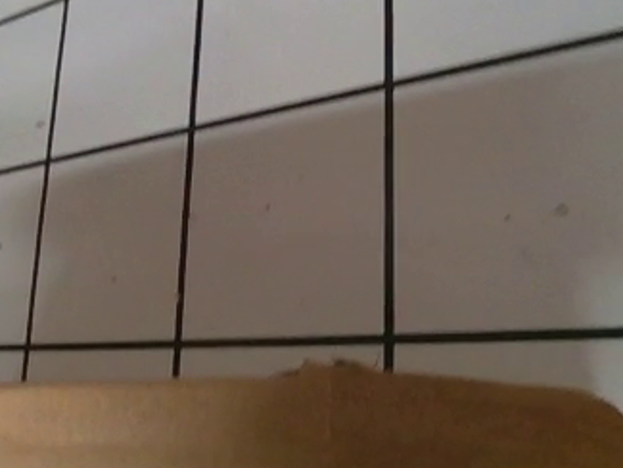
[request] How much distance separates the camera from the point at column 543, row 330 in centimeters? Digits only.
[reply] 25.3
[request] I'm wondering how far the point at column 514, row 238 is from the point at column 393, row 58. In centimeters, please. Digits only.
[reply] 9.0
[request] how far away is the point at column 16, row 361 from the camera in this shot
In centimeters, please. Digits only.
[reply] 37.8
[request] Give me the depth of the point at column 246, row 231. In centimeters, please. Digits only.
[reply] 32.3
[request] Judge whether the point at column 393, row 58 lies more than 20 cm away from the camera. Return a boolean.
[reply] true
[request] Depth of the point at column 514, row 238 from the viewer in centimeters? Digits only.
[reply] 26.5
[request] How far from the camera would you say the point at column 261, row 338 is in centimeters? Digits only.
[reply] 30.7
